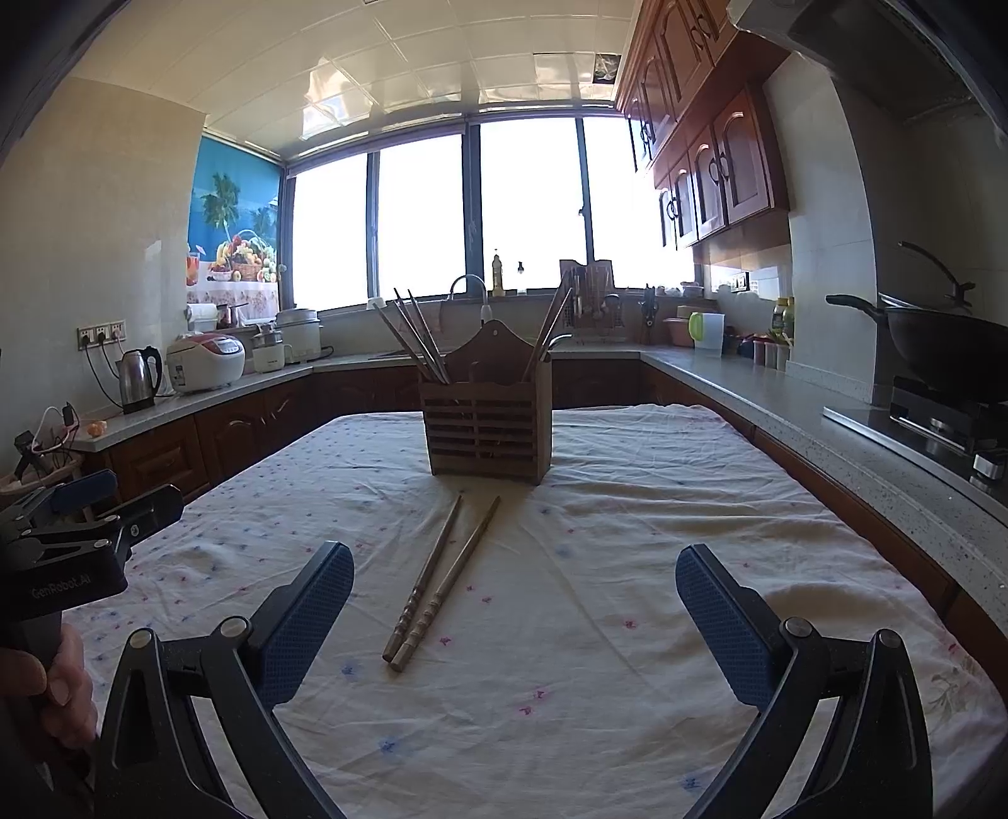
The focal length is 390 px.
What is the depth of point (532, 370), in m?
0.426
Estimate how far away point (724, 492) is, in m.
0.377
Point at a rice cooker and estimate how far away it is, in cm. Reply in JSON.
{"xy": [201, 360], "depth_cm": 105.1}
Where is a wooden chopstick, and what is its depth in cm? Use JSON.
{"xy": [439, 595], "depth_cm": 25.3}
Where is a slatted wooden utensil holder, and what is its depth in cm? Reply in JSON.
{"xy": [488, 424], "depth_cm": 44.4}
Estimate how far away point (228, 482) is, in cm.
46.0
